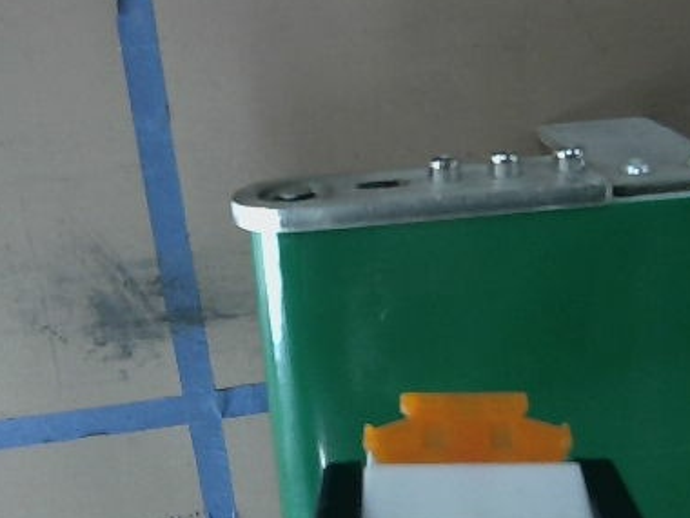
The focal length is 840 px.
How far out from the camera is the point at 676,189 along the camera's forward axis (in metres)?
0.183

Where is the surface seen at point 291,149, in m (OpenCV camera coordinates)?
(-0.016, -0.032, 0.246)

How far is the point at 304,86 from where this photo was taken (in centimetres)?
24.0

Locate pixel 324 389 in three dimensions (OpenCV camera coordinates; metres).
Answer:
(-0.005, 0.030, 0.194)

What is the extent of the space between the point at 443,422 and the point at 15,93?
158 mm

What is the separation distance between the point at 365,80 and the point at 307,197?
0.067m

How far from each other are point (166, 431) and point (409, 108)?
0.421 feet

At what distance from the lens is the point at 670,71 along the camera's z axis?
24.1cm

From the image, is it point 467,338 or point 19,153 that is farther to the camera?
point 19,153

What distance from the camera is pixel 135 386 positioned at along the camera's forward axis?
27.0 centimetres

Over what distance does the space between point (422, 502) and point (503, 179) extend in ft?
0.258

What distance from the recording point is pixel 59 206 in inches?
9.86

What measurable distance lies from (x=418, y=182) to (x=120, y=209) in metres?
0.103

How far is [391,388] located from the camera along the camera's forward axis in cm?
19.5

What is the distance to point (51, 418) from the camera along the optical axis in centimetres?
27.3

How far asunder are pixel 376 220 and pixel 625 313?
63 millimetres

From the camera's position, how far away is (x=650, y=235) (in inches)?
7.28

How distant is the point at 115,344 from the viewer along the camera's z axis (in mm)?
265

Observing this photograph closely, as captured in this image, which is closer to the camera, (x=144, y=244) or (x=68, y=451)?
(x=144, y=244)

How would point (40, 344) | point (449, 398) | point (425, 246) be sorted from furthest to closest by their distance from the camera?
point (40, 344) → point (425, 246) → point (449, 398)

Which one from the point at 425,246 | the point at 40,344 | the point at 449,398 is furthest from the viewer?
the point at 40,344

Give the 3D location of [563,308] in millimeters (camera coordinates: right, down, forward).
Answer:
(50, 11, 190)
